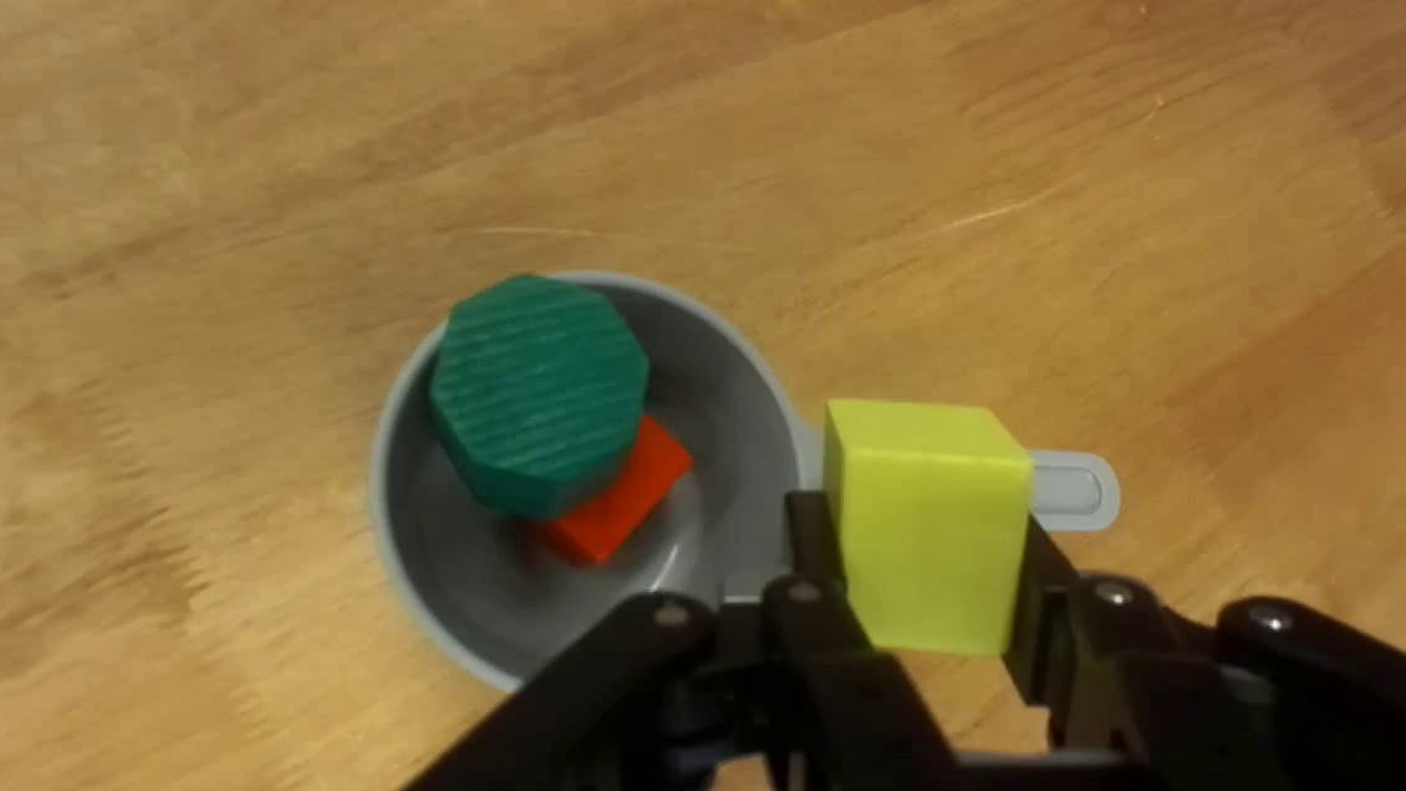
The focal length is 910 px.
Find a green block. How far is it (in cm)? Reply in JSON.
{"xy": [538, 383], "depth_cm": 16.2}
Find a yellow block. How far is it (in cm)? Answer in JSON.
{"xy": [932, 544], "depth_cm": 14.6}
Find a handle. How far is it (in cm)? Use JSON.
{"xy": [1071, 491], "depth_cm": 21.6}
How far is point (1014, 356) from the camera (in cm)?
28.7
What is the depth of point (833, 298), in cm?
26.9
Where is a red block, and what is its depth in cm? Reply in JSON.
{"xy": [629, 491], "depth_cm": 20.0}
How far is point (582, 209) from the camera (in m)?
0.248
